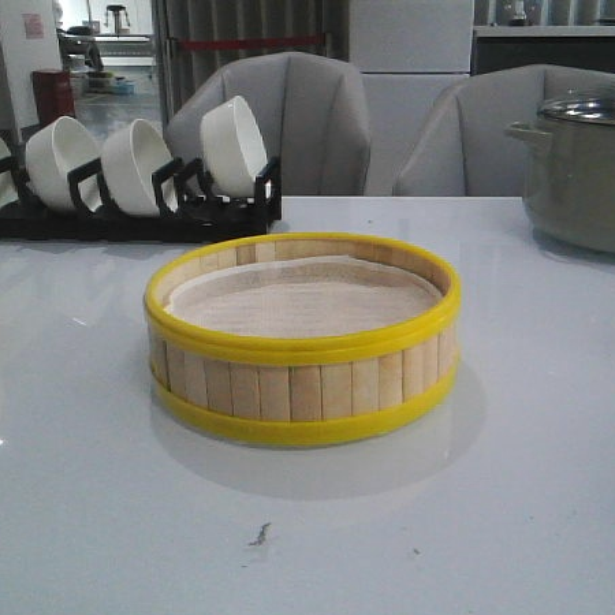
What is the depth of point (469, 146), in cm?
107.9
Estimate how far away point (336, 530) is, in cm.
34.3
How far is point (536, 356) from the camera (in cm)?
51.2
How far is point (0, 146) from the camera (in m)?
0.830
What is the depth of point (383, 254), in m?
0.558
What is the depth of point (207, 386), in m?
0.401
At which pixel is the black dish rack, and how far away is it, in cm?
(181, 213), 75.5 cm
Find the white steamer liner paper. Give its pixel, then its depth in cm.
(298, 297), 54.6 cm
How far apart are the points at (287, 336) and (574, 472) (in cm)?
21.0
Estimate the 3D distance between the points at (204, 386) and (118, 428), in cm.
7.2
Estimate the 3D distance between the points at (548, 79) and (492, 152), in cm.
16.9
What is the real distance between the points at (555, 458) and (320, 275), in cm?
26.3
